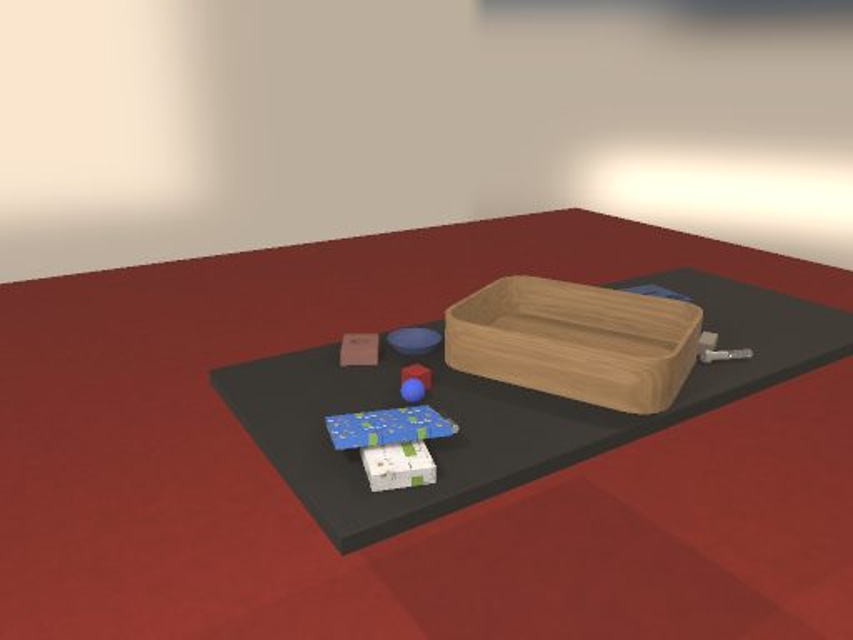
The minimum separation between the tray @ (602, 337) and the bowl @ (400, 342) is 0.013 meters.
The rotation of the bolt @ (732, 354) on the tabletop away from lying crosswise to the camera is 10 deg.
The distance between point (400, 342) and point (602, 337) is 0.408 meters.
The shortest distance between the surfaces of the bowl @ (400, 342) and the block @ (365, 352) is 0.017 meters.
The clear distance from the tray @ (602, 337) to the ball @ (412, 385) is 0.129 meters.
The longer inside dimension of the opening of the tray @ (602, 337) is 0.400 meters.
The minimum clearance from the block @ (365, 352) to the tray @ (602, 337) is 0.126 meters.
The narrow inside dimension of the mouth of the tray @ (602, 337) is 0.318 meters.
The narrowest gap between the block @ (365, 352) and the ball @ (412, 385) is 0.141 meters.
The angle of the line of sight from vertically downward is 70 deg.
